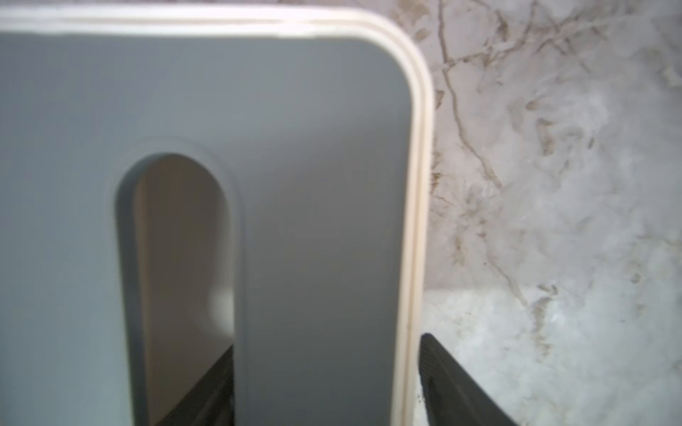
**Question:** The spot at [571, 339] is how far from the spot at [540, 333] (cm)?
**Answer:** 1.5 centimeters.

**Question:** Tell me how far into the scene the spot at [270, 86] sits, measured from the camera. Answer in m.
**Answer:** 0.058 meters.

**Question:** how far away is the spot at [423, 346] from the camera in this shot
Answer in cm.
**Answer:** 9.1 centimeters.

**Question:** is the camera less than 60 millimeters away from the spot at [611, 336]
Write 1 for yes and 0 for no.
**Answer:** 0

